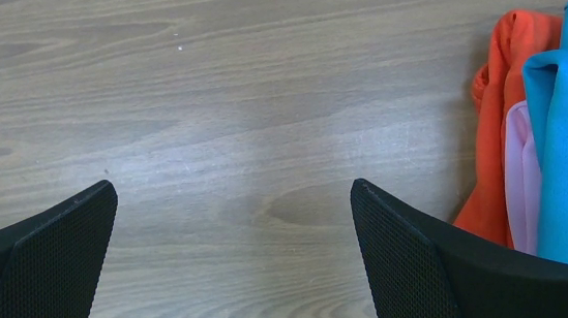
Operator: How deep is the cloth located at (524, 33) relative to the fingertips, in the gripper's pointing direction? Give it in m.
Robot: 0.100 m
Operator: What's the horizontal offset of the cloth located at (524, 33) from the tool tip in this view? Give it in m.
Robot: Right 0.156 m
